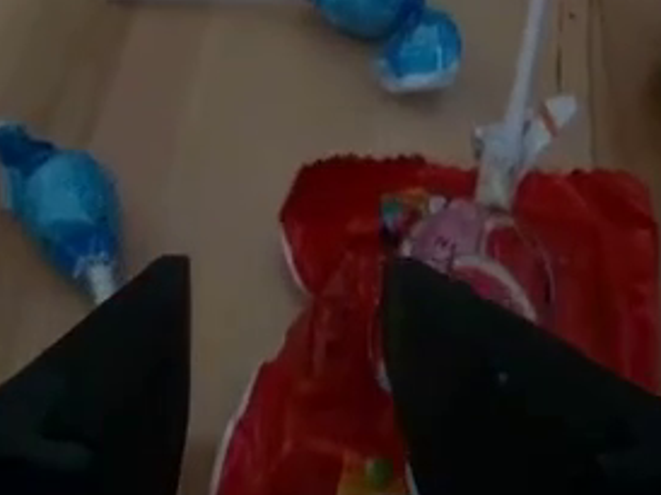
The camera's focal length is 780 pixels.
If I put my fingers on the right side of the pink lollipop @ <474, 242>, from the camera's view, are they between the pink lollipop @ <474, 242> and the crumpled red packet @ <322, 385>? no
With x increasing toward the image's left edge, which of the pink lollipop @ <474, 242> or the small blue-wrapped lollipop @ <54, 199> has the smaller x? the pink lollipop
A vertical line sweeps across the photo from right to left. Which does it reach last, the small blue-wrapped lollipop @ <54, 199> or the crumpled red packet @ <322, 385>? the small blue-wrapped lollipop
